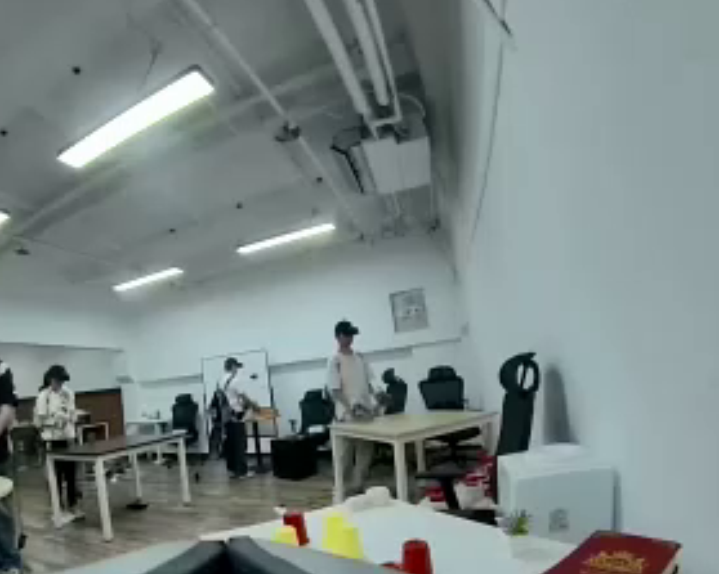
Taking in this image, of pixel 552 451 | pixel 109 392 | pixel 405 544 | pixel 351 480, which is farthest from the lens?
pixel 109 392

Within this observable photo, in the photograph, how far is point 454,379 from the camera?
457.2cm

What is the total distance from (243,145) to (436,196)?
245.7 centimetres

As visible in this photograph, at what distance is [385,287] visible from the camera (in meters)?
5.756

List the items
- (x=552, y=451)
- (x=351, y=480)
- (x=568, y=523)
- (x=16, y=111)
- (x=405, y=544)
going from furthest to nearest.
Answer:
(x=351, y=480) → (x=16, y=111) → (x=552, y=451) → (x=568, y=523) → (x=405, y=544)

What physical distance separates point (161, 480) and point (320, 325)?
3181 millimetres

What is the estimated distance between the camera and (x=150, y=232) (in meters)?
4.903

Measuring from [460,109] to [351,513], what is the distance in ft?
7.987

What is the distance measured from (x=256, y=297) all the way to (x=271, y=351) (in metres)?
0.912

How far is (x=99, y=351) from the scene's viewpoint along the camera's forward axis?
5.826 metres

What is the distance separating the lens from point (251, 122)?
3.301 metres

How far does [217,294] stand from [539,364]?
211.68 inches

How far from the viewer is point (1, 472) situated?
1.631 m

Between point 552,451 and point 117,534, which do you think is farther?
point 117,534

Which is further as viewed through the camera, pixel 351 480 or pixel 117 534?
pixel 351 480

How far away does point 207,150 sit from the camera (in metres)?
3.650

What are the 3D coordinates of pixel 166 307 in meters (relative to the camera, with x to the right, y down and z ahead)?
(-3.354, 0.304, 6.282)

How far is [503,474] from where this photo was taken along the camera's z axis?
1.148 m

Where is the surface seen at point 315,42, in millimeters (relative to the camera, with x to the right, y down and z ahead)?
(-232, -1889, 2870)

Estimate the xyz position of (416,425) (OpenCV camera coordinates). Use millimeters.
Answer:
(445, 992, 2824)

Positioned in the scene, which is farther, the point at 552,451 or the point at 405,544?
the point at 552,451

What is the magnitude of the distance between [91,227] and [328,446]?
4.493 meters

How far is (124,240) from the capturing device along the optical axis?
4.924 m
